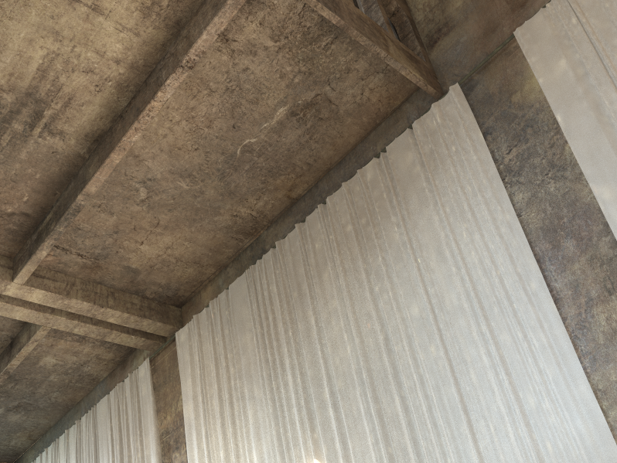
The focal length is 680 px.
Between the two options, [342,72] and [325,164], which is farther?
[325,164]

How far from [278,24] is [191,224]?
4.28m

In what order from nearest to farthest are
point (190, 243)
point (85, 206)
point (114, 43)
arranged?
point (114, 43) → point (85, 206) → point (190, 243)

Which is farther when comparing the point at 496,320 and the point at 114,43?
the point at 114,43

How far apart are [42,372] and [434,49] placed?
37.0ft

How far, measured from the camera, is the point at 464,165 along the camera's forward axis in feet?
32.4

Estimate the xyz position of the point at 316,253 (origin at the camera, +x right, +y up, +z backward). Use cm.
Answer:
(14, -39, -1169)

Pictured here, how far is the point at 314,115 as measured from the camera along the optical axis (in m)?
11.4

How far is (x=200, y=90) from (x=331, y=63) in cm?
199

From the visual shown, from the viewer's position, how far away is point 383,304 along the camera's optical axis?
1005 centimetres

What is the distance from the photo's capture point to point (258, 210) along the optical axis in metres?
12.9

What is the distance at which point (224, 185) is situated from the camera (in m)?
12.2

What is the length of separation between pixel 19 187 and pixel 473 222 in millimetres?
7291

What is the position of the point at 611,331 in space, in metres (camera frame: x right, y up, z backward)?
(3.41, -1.11, -7.55)

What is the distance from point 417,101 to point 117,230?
227 inches

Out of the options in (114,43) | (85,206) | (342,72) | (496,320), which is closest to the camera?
(496,320)

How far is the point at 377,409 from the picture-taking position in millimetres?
9418

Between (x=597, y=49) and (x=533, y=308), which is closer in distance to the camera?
(x=533, y=308)

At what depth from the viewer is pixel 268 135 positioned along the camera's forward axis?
454 inches

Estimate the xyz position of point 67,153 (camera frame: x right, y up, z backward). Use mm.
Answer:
(-3791, 1203, -11065)

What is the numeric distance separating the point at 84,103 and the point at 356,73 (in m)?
4.07

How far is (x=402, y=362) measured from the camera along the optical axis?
30.9ft

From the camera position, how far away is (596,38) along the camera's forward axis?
8.89m
